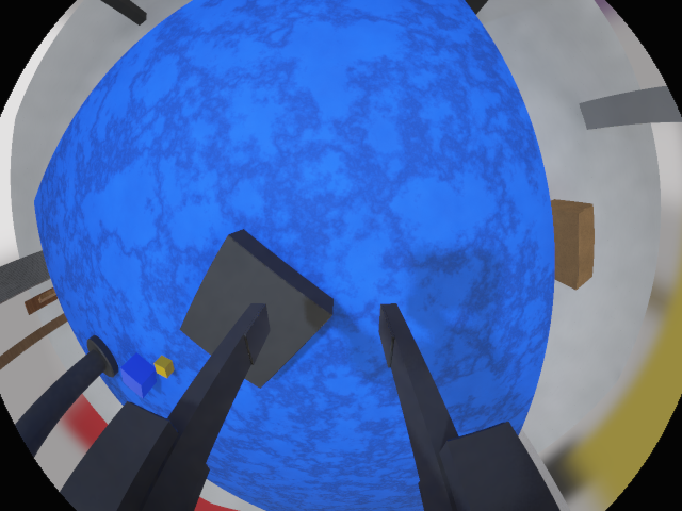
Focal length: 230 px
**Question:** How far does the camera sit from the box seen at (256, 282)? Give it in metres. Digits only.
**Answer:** 0.170

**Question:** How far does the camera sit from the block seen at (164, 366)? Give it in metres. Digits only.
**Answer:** 0.218

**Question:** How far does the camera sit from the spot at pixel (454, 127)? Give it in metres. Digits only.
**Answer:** 0.167

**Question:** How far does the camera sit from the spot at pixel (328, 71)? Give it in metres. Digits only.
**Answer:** 0.156

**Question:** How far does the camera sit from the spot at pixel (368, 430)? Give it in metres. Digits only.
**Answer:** 0.264

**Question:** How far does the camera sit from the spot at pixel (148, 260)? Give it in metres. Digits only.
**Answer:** 0.198

